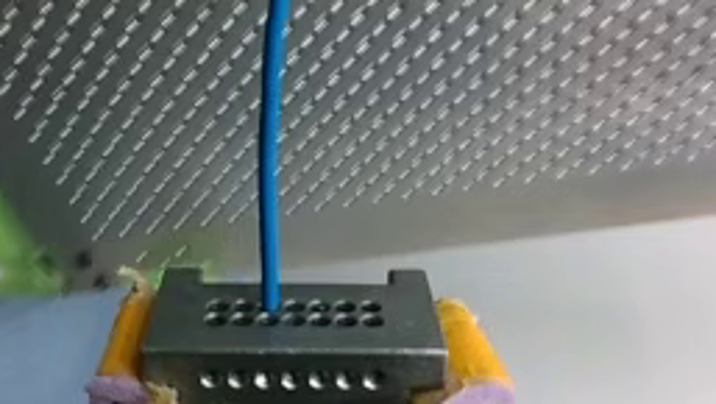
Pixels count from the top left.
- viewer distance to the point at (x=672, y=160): 55.7 centimetres.
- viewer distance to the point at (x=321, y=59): 47.4 centimetres.
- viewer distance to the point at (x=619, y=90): 50.8 centimetres.
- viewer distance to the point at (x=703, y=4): 46.4 centimetres.
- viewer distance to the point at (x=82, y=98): 48.3 centimetres.
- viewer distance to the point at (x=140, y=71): 47.0 centimetres.
